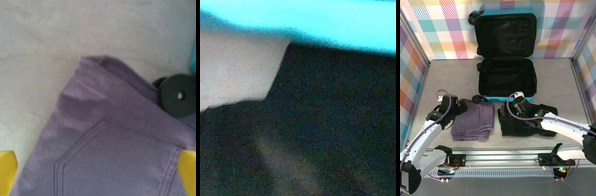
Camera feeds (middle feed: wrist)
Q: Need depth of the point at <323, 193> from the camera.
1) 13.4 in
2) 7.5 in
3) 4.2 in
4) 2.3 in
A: 2)
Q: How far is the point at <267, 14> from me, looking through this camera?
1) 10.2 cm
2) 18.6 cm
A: 2)
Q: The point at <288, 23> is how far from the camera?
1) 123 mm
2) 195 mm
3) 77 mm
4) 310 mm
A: 2)
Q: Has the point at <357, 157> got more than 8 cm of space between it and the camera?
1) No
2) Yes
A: 2)
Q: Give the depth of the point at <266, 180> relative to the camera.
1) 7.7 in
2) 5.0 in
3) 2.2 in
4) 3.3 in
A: 1)
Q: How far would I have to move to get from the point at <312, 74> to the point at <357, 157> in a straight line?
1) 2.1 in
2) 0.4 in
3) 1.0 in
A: 1)
